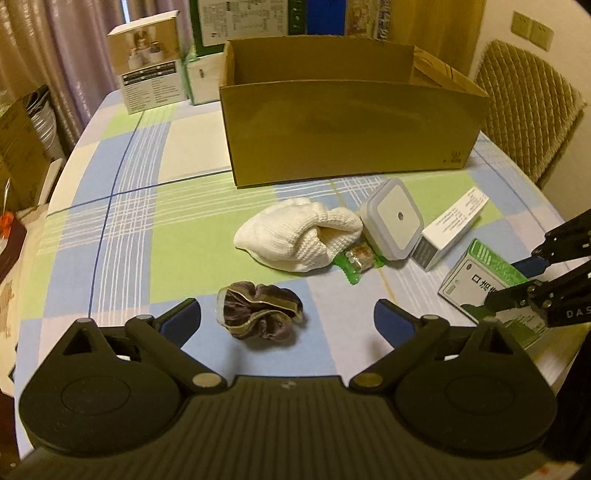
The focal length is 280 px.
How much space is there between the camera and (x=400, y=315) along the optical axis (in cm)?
11.0

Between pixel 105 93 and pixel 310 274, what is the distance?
5.117 ft

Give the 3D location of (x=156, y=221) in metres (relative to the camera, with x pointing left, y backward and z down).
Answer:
(0.152, -0.286, -0.016)

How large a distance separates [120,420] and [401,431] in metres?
0.058

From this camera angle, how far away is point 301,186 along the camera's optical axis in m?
0.322

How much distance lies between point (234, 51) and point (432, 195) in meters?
0.356

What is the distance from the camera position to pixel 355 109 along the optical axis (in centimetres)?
25.3

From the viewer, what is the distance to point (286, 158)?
0.967ft

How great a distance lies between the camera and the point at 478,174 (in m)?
0.352

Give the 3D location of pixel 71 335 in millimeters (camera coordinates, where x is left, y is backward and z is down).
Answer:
(75, -67, 34)

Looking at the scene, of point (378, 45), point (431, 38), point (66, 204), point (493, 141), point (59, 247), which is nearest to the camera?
point (59, 247)

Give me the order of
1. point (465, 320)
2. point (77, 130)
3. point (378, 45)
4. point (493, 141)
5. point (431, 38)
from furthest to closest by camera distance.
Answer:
point (77, 130), point (493, 141), point (431, 38), point (378, 45), point (465, 320)

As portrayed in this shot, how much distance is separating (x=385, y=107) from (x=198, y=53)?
0.337m

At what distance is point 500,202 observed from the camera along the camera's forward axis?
1.031 feet

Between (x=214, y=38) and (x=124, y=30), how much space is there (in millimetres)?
174

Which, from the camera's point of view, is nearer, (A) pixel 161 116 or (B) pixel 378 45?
(B) pixel 378 45

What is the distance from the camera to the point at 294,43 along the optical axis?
35.6 cm

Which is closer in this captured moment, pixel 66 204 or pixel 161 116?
pixel 66 204

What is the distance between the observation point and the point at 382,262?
25.3cm

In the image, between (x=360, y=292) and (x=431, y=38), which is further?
(x=431, y=38)

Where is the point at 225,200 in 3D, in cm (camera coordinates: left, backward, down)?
(7.4, -30.7, -4.0)

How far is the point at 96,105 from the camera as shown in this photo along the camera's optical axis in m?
1.114

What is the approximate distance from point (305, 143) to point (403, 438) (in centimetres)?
27.7
